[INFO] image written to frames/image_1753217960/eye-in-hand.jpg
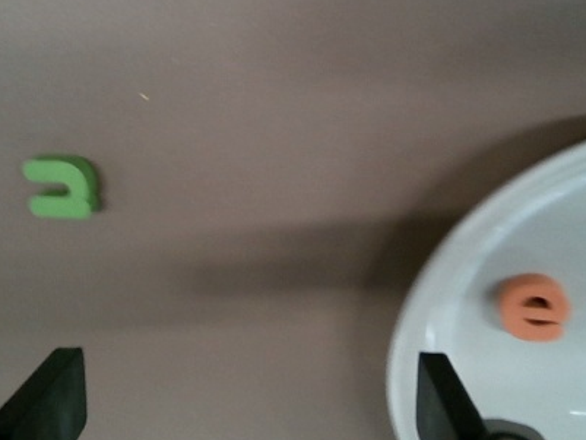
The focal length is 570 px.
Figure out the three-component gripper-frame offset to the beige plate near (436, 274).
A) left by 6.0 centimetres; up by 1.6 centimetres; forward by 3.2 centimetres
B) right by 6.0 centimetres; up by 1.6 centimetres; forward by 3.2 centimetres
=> B)
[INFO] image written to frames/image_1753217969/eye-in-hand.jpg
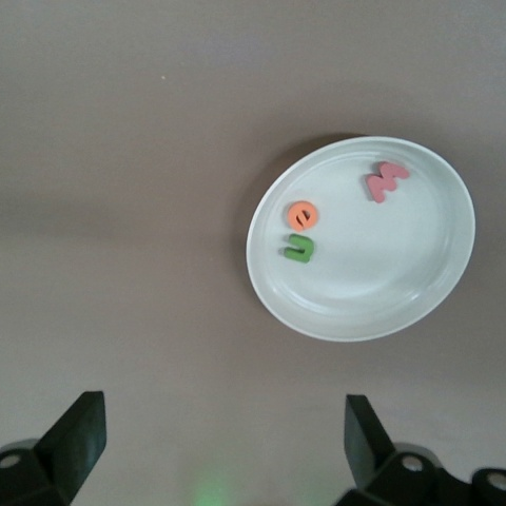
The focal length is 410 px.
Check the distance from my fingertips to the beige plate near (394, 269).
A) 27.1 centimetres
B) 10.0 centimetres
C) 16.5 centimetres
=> A)
